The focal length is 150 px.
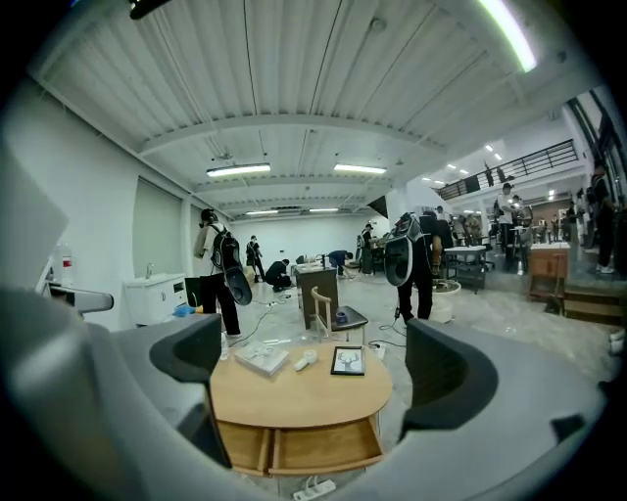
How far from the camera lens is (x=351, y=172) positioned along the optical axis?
354.4cm

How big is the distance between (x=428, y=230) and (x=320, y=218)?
3.922m

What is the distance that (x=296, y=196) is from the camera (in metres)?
4.561

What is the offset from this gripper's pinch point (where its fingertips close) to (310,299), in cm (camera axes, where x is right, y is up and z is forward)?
(-1.7, -60.4, 167.6)

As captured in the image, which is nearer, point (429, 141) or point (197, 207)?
point (429, 141)

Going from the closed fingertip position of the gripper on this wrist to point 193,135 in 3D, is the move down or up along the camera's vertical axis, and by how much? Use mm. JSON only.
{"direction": "up", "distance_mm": 1524}

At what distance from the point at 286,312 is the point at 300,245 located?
2707 mm

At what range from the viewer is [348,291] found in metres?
3.296

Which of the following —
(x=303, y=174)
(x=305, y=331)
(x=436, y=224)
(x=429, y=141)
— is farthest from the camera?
(x=303, y=174)

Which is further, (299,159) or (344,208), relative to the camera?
(344,208)

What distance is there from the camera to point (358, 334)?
1544 millimetres

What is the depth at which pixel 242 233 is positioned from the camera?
4550 mm

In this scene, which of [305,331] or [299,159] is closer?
[305,331]

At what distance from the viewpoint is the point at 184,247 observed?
114.95 inches

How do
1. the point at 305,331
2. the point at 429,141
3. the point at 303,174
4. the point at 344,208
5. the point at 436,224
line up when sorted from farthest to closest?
the point at 344,208, the point at 303,174, the point at 429,141, the point at 305,331, the point at 436,224

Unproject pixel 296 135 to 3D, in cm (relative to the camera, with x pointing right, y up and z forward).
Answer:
(-25.5, 182.3, 207.9)

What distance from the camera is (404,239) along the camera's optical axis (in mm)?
1231

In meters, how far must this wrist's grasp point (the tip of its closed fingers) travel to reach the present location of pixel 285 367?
0.767

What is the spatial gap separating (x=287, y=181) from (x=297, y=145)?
1.195 m

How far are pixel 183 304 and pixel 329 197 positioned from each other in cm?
470.0

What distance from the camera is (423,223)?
4.107 ft

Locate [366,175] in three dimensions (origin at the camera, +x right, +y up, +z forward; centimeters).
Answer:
(151.8, 198.3, 374.1)

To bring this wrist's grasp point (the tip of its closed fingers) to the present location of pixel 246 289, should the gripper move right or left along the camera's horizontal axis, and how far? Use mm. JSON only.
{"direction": "left", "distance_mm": 784}

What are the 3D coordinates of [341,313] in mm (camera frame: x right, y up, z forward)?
(252, -571, 1197)

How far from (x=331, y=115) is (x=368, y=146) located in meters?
1.107

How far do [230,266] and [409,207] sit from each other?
174.13 inches

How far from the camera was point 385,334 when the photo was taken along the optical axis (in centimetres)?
144.4
